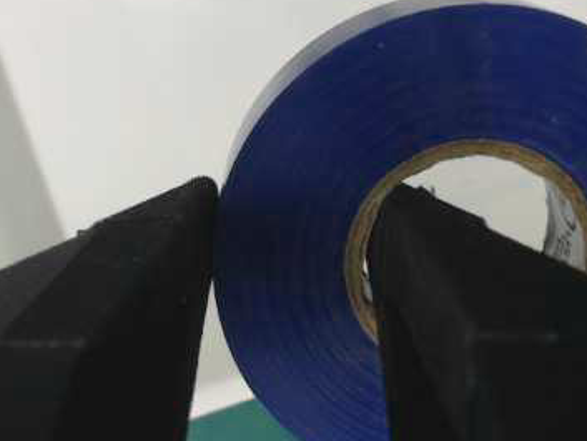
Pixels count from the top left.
Depth of the spot at pixel (188, 280) from the viewer? [inches]

5.5 in

Depth of the blue tape near (506, 120) from the viewer? [inches]

5.6 in

Depth of the spot at pixel (78, 200) from the viewer? [inches]

13.2 in

